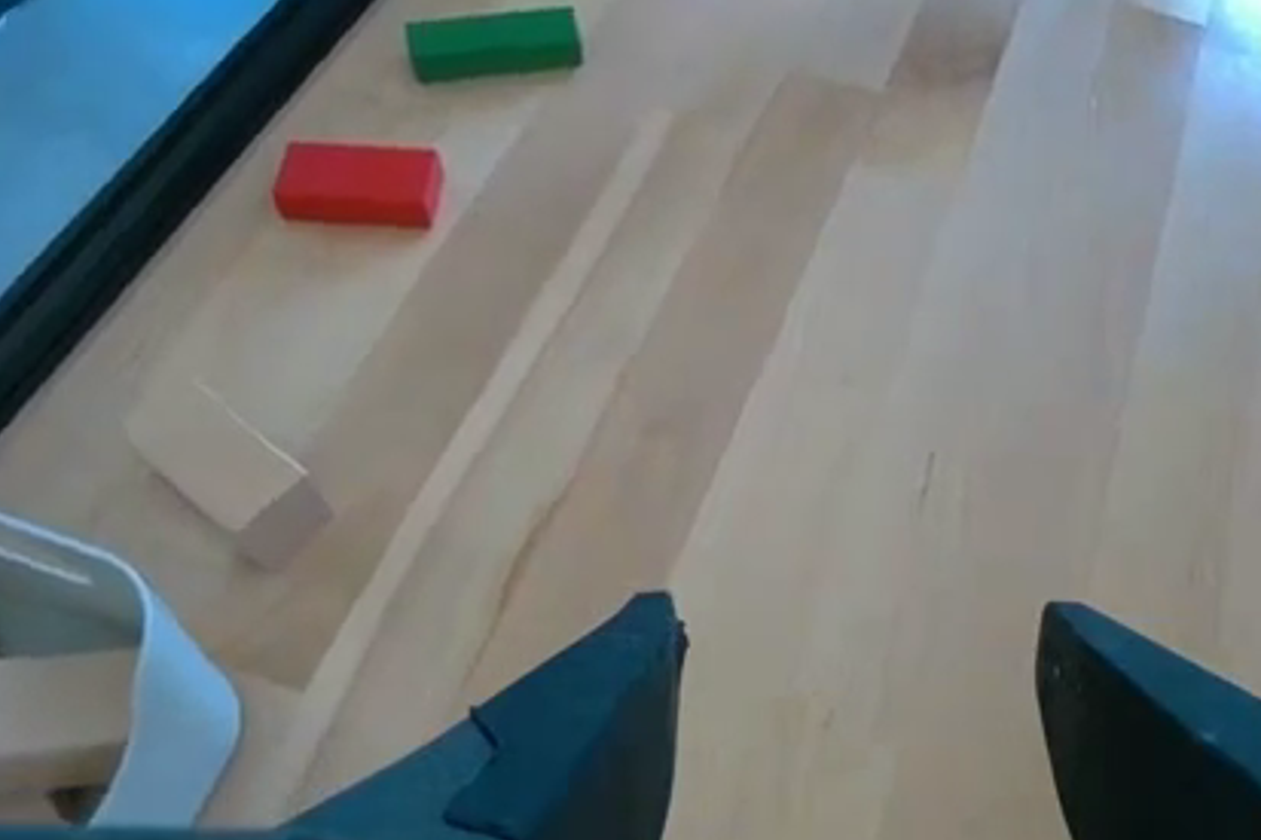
In the frame, is the plain tan wooden block at [224, 465] to the right or to the left of the green block at [514, 41]?
A) left
B) right
A

camera frame: the location of the red block at [346, 184] relative to the green block at [514, 41], as left/right, up/down, forward/back distances?
A) right: 5.5 cm, up: 7.9 cm and back: 4.9 cm
B) left: 5.5 cm, down: 7.9 cm and back: 4.9 cm
C) right: 5.5 cm, down: 7.9 cm and back: 4.9 cm
D) left: 5.5 cm, up: 7.9 cm and back: 4.9 cm
B

Can you tell me if the red block at [346, 184] is too wide for a gripper that opens to 2 cm?
A) Yes
B) No
A

As seen in the frame, should the plain tan wooden block at [224, 465] be carried up or down to reach the red block at [346, 184]?
A) down
B) up
B

I'm curious, is the plain tan wooden block at [224, 465] wider than 4.7 cm?
A) No
B) Yes
A

